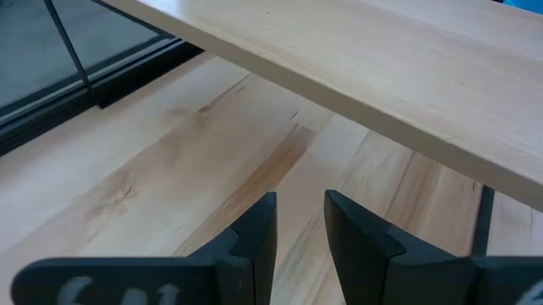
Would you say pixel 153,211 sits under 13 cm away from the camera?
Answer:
No
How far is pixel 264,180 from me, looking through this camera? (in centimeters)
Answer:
Around 26.9 cm.
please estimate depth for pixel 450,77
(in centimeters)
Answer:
Roughly 14.2 cm from the viewpoint.
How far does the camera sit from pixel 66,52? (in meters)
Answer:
1.774 m.
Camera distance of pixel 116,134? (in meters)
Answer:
0.289 m from the camera.
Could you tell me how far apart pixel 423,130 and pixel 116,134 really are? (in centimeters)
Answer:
I'd say 28.8 cm.
